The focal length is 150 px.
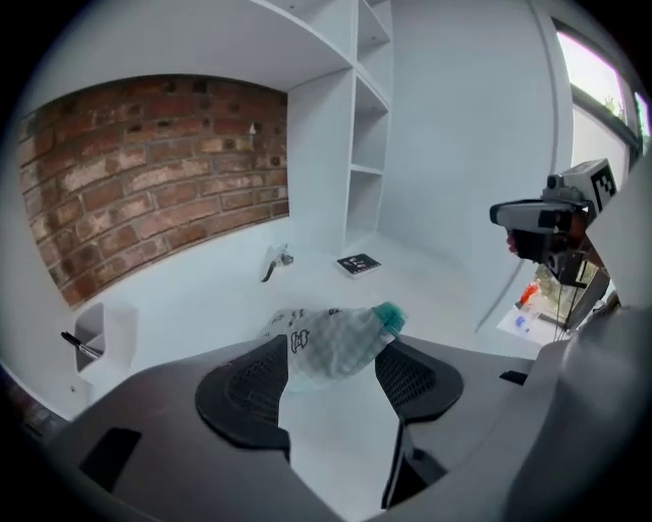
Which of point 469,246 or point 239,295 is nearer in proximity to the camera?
point 239,295

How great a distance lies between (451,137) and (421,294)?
58.0 cm

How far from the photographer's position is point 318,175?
1.298ft

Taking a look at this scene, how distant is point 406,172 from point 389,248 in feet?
1.010

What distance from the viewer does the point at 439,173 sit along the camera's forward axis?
46.1 cm

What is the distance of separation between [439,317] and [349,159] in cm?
40.8

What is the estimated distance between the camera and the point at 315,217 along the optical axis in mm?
464

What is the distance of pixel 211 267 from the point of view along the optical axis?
35.2 cm

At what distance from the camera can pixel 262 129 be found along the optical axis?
0.396 m

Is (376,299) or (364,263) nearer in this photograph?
(376,299)

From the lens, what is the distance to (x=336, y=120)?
0.298 metres

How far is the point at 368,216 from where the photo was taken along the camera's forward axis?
638 millimetres

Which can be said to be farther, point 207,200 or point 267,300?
point 207,200

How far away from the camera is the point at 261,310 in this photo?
27.2cm

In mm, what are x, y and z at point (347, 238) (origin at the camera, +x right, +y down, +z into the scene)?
(64, -82, 574)

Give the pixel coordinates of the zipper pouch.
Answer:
(341, 342)

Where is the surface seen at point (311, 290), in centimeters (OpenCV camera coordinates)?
(-4.3, 6.6, 33.1)

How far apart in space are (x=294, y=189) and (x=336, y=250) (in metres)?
0.239
